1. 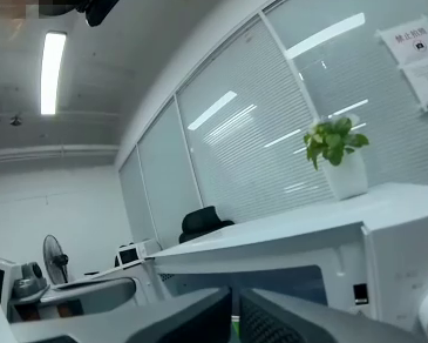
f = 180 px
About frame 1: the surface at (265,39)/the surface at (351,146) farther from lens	the surface at (265,39)
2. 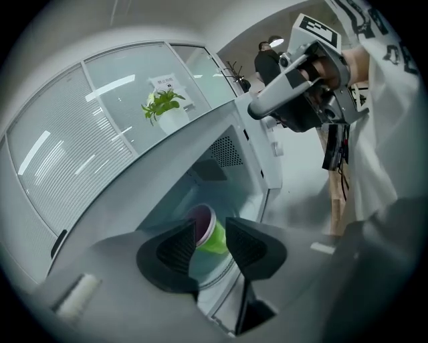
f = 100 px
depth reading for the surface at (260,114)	0.12 meters
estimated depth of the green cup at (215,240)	0.12 meters
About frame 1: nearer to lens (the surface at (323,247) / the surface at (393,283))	the surface at (393,283)
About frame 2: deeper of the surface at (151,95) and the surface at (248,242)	the surface at (151,95)
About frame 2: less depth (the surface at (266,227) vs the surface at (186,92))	the surface at (266,227)
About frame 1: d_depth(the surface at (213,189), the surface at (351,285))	1.32 meters
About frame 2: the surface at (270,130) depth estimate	0.21 meters
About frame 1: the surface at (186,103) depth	1.68 meters
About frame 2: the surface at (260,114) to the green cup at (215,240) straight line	0.18 meters
